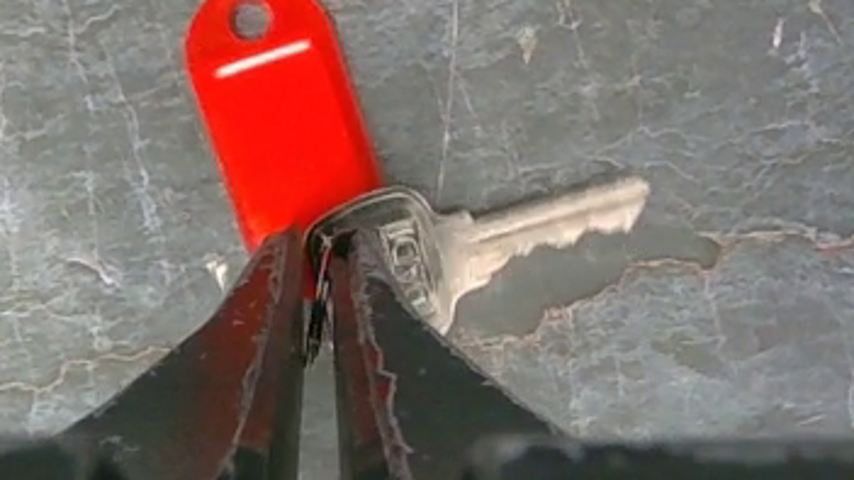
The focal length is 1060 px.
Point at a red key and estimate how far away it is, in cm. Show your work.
Position in the image: (285, 130)
Endpoints: (207, 126), (349, 80)
Span in the image = sqrt((349 - 207)^2 + (126 - 80)^2) = 149 px
Real span ≈ 2.2 cm
Depth = focal length * real span / span in the image = 1060 * 2.2 / 149 = 15.7 cm
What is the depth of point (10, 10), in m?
0.154
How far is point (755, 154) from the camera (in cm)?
16.2
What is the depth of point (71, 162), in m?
0.155
